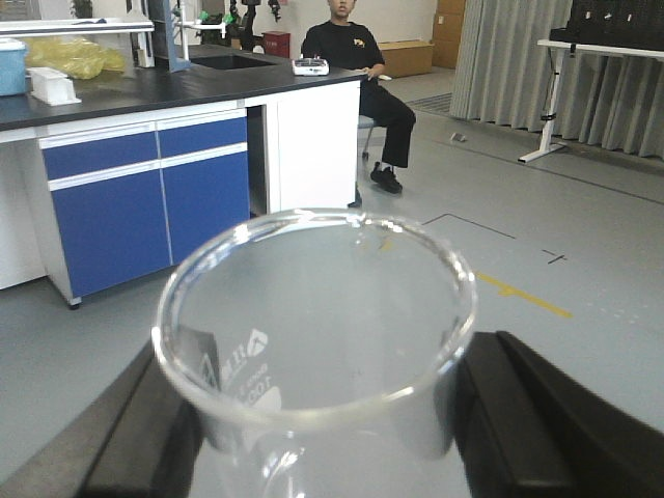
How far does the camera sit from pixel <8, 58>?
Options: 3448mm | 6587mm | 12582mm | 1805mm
1805mm
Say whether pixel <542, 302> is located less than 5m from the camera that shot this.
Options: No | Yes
Yes
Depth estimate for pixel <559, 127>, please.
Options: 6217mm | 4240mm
4240mm
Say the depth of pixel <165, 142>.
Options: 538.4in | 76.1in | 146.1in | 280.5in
76.1in
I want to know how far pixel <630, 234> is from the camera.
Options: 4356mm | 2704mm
2704mm
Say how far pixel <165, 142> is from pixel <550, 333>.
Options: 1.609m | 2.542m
1.609m
